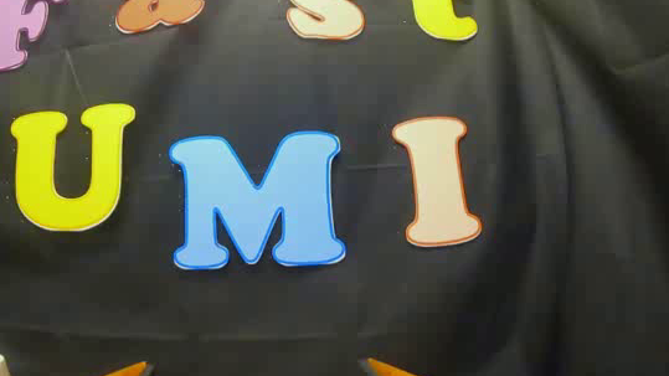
The point at (299,49) appears at a camera distance of 82cm.
The point at (344,312) appears at a camera distance of 74cm.
The point at (468,360) appears at a camera distance of 75cm.
The point at (85,331) appears at a camera distance of 68cm.
The point at (499,333) appears at a camera distance of 76cm.
The point at (89,243) appears at a camera distance of 71cm.
From the viewpoint of this photo, the point at (250,49) is 81cm away.
